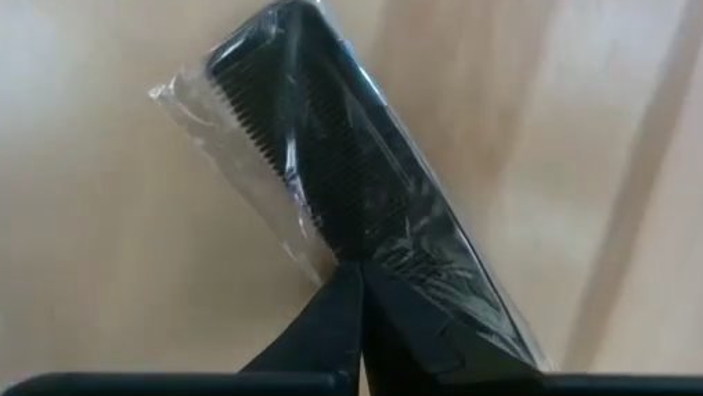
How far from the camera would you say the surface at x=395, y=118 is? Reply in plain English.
The z-distance from the camera to the surface at x=395, y=118 is 104 mm.
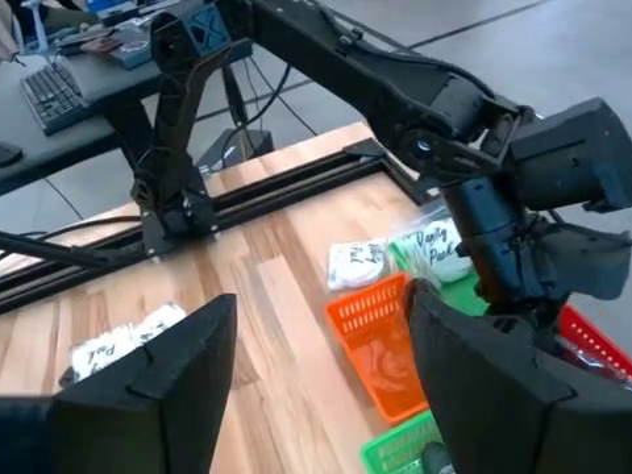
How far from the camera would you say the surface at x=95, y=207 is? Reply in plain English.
The z-distance from the camera to the surface at x=95, y=207 is 2139 mm.
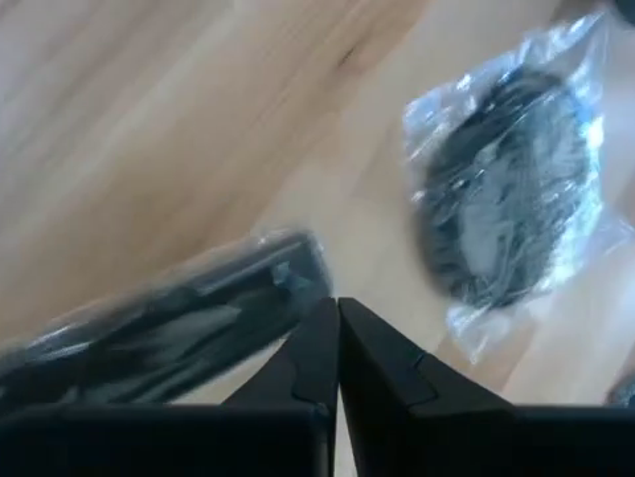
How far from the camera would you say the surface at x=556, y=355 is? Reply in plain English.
The z-distance from the camera to the surface at x=556, y=355 is 201 mm.
